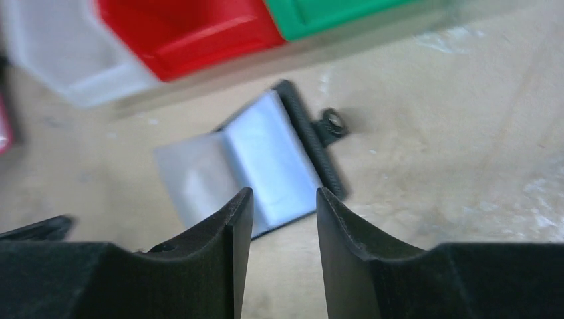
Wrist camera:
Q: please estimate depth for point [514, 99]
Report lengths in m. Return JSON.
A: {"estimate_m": 0.169}
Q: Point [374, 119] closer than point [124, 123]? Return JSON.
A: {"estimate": true}
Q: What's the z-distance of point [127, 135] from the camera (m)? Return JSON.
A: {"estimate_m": 0.317}
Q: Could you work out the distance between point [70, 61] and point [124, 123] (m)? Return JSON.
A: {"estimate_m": 0.075}
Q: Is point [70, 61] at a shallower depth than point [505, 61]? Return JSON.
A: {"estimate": false}
